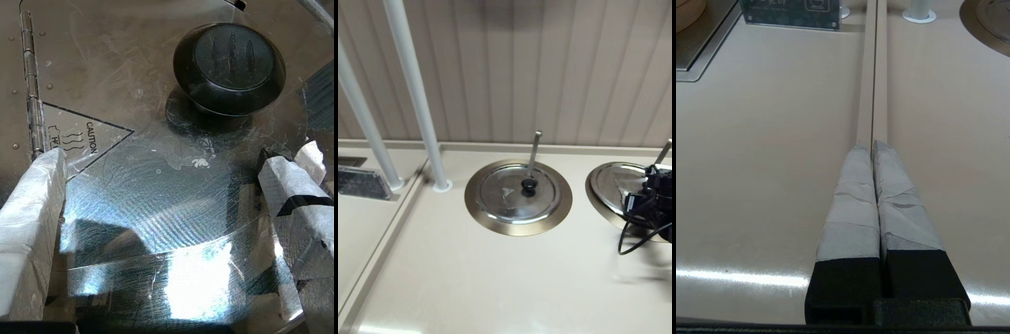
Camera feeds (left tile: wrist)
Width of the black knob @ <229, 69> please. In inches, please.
~1.2 in

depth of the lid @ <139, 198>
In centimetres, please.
~9.5 cm

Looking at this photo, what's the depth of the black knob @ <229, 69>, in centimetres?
~8.5 cm

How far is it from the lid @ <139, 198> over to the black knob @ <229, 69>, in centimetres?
~4.4 cm

